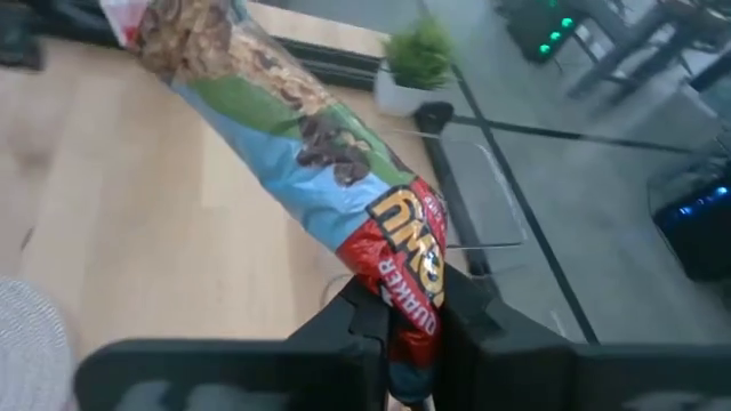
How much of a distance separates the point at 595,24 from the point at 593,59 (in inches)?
9.86

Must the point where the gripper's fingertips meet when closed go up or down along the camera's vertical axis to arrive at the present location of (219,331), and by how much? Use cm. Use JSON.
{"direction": "down", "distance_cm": 10.0}

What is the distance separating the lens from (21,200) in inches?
13.60

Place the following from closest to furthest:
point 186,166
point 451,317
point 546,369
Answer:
1. point 546,369
2. point 451,317
3. point 186,166

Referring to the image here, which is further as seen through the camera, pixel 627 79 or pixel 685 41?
pixel 627 79

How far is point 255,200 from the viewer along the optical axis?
437 mm

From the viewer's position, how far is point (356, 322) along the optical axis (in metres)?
0.063

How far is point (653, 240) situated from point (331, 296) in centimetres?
264.0

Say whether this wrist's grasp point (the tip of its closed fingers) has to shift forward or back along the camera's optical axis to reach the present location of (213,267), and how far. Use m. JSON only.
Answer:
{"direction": "forward", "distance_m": 0.268}

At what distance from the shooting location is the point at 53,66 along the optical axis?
0.435 meters

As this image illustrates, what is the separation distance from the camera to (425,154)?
0.595 metres

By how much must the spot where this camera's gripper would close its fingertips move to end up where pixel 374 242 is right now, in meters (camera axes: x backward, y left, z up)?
(0.035, 0.009, 0.011)

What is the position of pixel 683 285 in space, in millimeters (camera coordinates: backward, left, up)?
(-2153, -1863, -473)

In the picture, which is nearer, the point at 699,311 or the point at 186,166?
the point at 186,166

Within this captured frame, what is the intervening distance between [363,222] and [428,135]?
1.838ft

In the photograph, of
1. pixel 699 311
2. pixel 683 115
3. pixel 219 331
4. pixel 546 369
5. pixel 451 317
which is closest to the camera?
pixel 546 369

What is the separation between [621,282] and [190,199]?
88.16 inches

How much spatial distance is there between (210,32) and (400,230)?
0.057 m

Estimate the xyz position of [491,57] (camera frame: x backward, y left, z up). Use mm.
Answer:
(-2793, -956, 1115)

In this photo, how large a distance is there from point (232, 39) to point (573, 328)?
1.973 metres

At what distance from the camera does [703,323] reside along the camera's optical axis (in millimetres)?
2026

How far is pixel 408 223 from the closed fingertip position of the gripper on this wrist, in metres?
0.037

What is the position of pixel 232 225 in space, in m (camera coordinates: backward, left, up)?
(-0.410, 0.146, -0.022)

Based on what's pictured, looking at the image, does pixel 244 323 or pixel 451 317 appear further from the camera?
pixel 244 323

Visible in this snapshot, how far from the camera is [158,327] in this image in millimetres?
331

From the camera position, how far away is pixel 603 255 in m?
2.030

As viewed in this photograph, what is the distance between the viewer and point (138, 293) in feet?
1.114
